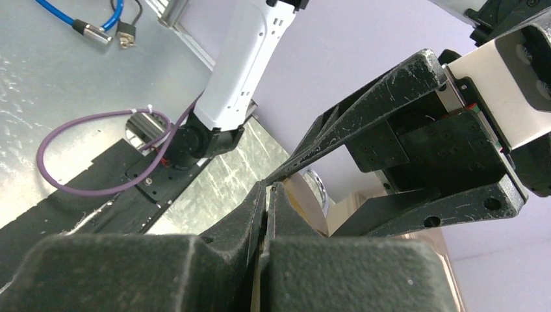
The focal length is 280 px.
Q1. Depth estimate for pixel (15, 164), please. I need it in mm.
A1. 361

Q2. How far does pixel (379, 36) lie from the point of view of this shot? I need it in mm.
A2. 563

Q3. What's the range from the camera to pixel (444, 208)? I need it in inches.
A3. 6.4

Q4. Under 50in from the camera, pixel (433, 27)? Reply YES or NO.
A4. YES

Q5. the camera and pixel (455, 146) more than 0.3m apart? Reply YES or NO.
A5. NO

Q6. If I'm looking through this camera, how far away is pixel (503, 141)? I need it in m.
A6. 0.153

